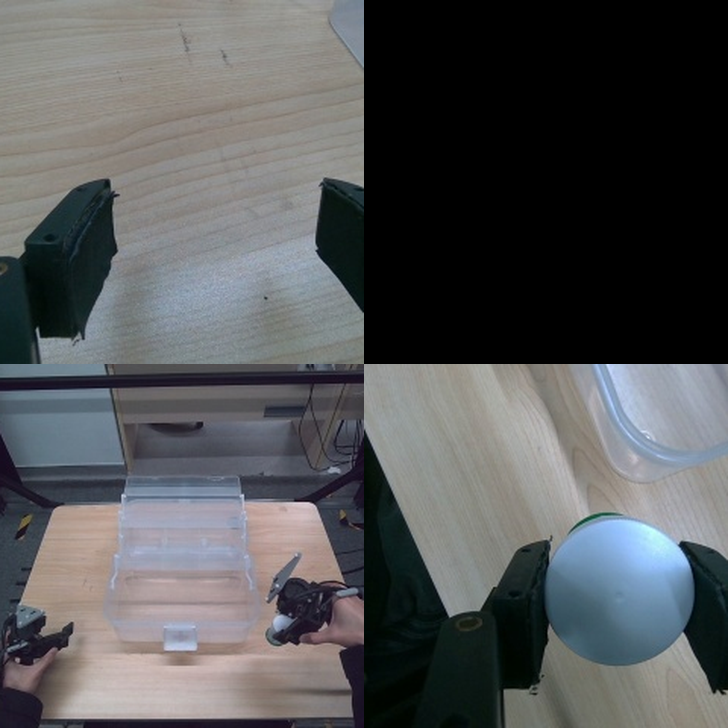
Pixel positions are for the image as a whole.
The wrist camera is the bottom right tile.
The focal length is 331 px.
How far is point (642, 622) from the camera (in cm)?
8.5
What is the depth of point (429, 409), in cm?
23.4
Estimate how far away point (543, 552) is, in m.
0.10
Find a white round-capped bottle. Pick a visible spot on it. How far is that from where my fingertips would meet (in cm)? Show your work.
Where the fingertips would meet: pixel (610, 565), depth ≈ 11.2 cm
White round-capped bottle: pixel (616, 590), depth ≈ 8.4 cm
Ahead = object depth − fingertip depth = 8.4 − 11.2 = -2.8 cm
Right of the fingertips ≈ -0.1 cm
Down from the fingertips ≈ 0.5 cm
Total distance = √(ahead² + right² + down²) = √((-2.8)² + (-0.1)² + 0.5²) = 2.8 cm
